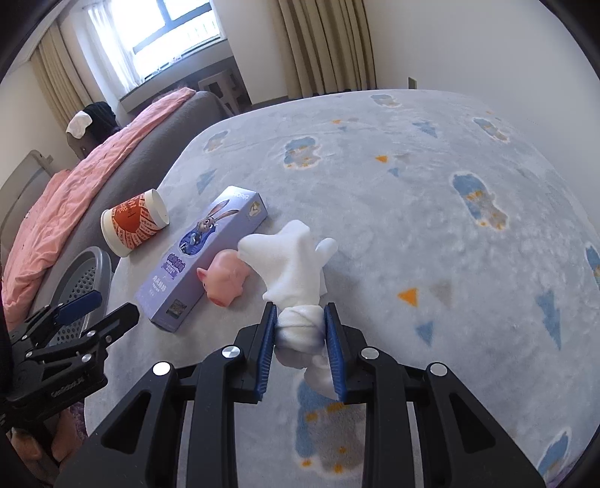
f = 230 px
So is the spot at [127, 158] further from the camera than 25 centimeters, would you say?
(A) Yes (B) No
(A)
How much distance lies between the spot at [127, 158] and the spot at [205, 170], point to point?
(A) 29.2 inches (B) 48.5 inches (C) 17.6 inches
(C)
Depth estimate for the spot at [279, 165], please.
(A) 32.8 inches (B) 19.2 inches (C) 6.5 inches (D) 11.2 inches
(D)
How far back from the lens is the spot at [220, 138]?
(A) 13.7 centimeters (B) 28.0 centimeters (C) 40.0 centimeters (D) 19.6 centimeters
(C)
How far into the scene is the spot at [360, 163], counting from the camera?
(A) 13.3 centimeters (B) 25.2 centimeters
(B)
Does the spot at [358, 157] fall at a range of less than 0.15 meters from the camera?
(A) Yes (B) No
(B)
